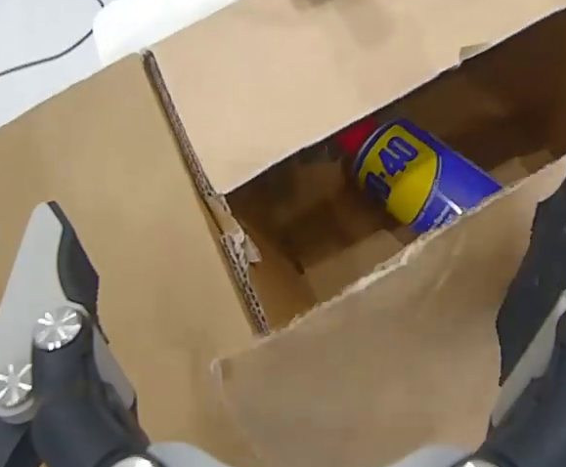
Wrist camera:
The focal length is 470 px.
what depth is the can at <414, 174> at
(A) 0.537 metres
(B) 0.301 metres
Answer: B
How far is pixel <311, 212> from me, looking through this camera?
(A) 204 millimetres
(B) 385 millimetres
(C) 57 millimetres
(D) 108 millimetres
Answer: B
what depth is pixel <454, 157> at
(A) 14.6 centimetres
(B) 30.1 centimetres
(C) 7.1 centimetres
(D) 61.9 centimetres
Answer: B
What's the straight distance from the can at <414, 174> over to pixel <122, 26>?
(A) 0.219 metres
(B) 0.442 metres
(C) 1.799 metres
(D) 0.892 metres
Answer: B
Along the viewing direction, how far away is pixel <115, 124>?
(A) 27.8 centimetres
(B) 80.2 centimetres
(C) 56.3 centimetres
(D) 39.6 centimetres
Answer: A
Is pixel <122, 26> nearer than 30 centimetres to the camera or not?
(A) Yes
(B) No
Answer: B
